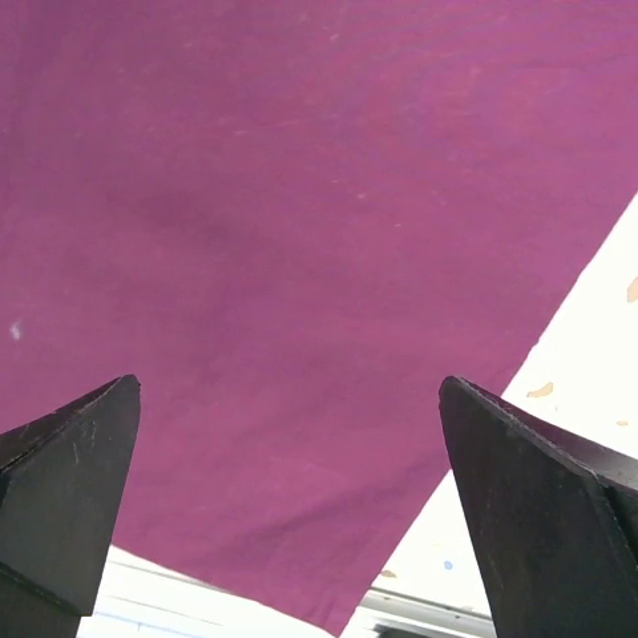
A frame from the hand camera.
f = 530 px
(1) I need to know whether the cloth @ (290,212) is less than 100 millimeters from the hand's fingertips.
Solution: No.
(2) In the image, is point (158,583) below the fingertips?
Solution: Yes.
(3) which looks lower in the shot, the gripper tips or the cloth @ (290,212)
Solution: The gripper tips.
